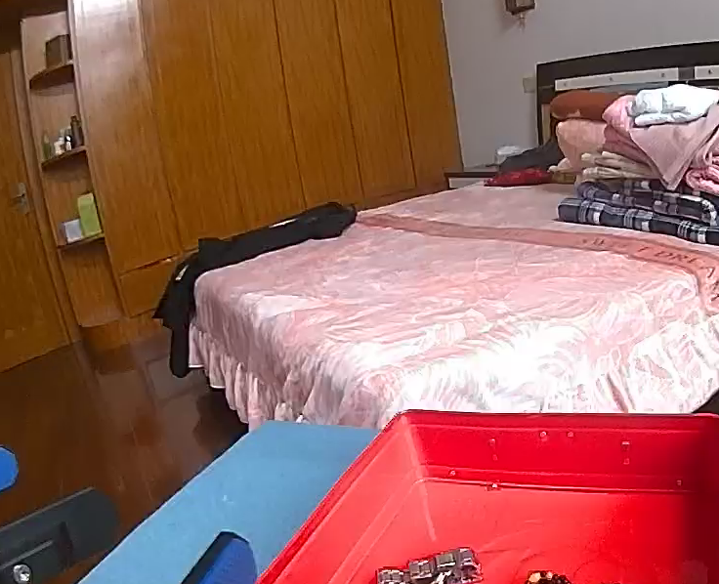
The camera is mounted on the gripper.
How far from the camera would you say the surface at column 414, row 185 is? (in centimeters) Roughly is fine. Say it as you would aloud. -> Three hundred eighty-two centimetres
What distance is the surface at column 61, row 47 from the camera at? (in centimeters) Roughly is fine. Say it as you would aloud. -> Two hundred eighty-three centimetres
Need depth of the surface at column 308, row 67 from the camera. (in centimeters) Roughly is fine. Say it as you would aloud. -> Three hundred thirty-eight centimetres
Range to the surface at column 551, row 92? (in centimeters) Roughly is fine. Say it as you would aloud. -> Three hundred two centimetres
